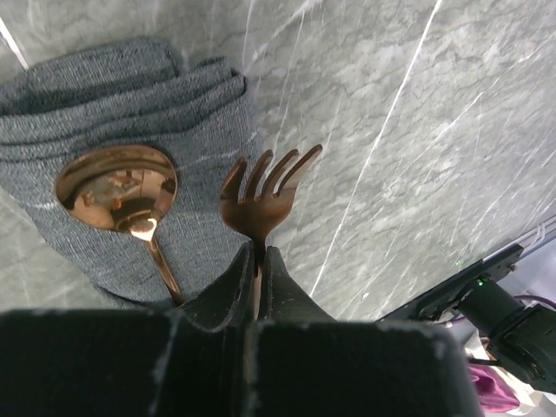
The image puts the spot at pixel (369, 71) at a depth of 18.3 cm.
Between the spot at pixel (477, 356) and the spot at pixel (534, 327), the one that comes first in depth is the spot at pixel (534, 327).
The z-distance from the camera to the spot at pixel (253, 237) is 12.9 cm.
